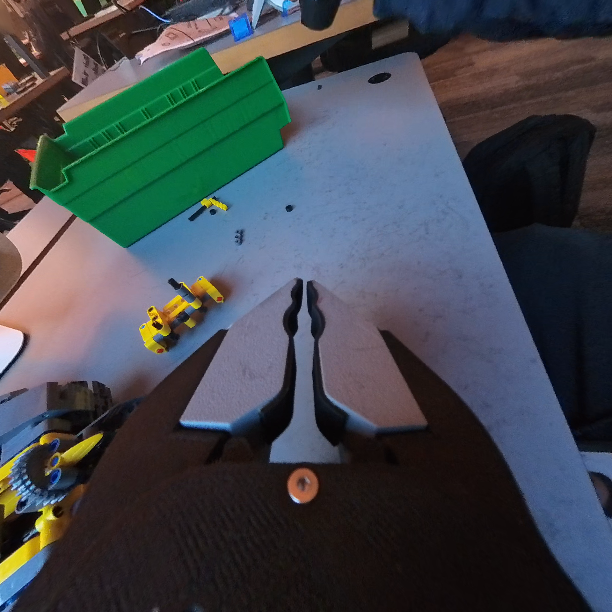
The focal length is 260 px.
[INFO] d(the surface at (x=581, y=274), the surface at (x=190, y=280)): 38 centimeters.
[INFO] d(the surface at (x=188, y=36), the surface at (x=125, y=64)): 30 centimeters.
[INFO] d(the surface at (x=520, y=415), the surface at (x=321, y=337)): 13 centimeters.
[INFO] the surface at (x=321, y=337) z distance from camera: 10 centimeters.
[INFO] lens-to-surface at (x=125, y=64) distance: 66 centimeters.
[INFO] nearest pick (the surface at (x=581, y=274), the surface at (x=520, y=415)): The surface at (x=520, y=415).
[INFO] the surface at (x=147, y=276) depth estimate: 30 centimeters.
